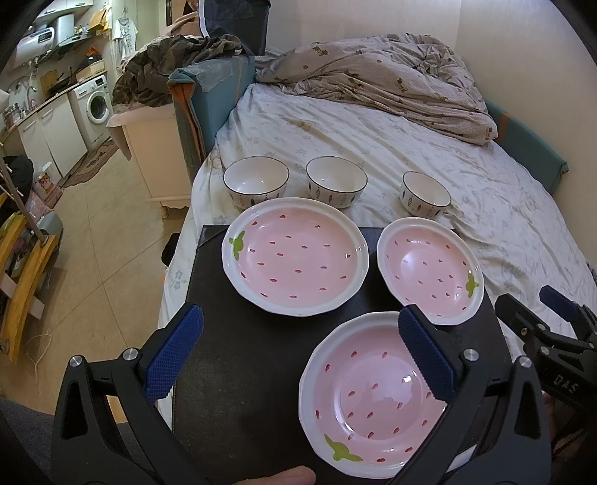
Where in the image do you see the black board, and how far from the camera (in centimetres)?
231,373, 21 cm
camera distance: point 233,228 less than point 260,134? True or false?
True
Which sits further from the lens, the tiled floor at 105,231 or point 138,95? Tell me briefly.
The more distant is the tiled floor at 105,231.
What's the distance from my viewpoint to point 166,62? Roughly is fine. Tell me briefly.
Around 44 cm.
